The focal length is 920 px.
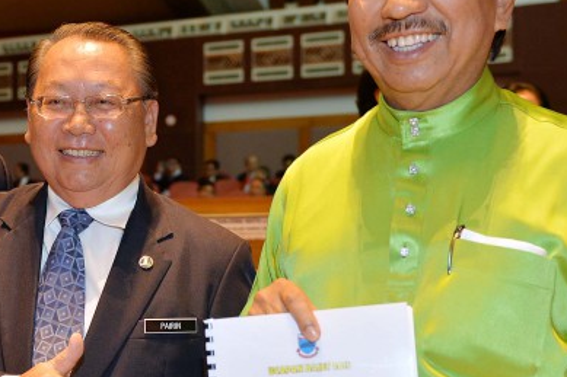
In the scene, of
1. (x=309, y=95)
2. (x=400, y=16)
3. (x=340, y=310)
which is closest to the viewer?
(x=340, y=310)

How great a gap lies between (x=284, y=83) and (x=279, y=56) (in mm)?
370

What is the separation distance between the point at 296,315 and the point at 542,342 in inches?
12.7

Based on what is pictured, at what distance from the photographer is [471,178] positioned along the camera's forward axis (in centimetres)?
131

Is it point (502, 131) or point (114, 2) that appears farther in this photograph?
point (114, 2)

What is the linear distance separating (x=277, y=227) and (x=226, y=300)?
0.68 feet

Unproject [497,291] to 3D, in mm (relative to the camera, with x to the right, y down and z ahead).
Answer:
(274, 134, 1203)

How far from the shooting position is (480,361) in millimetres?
1191

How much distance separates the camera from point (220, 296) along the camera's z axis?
1.62 meters

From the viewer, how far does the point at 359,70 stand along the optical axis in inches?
447

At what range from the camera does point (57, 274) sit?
5.35 feet

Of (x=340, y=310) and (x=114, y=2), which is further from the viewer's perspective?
(x=114, y=2)

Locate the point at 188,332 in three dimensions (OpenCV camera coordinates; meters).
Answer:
(-0.16, 0.25, 1.57)

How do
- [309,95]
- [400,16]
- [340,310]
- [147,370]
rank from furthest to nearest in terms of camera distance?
1. [309,95]
2. [147,370]
3. [400,16]
4. [340,310]

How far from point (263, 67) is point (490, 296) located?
11167 millimetres

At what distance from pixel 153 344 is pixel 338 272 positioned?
400 mm

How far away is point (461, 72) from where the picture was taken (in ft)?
4.42

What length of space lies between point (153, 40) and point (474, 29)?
467 inches

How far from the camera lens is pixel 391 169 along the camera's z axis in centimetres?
138

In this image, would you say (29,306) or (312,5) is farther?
(312,5)

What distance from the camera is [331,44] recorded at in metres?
11.8

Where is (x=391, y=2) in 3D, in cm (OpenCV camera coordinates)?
(15, -26, 131)

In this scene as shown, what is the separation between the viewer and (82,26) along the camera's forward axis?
1.79 m
